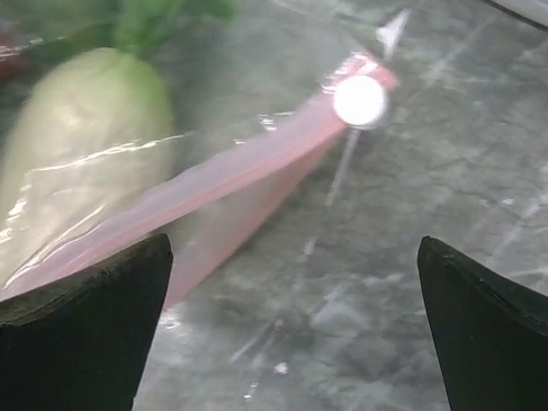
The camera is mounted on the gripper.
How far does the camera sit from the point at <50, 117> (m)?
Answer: 0.174
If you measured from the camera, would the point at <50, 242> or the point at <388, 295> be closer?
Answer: point at <50, 242>
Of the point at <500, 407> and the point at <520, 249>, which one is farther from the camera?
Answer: point at <520, 249>
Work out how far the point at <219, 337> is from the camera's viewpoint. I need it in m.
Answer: 0.202
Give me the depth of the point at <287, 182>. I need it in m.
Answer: 0.200
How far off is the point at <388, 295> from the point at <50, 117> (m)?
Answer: 0.159
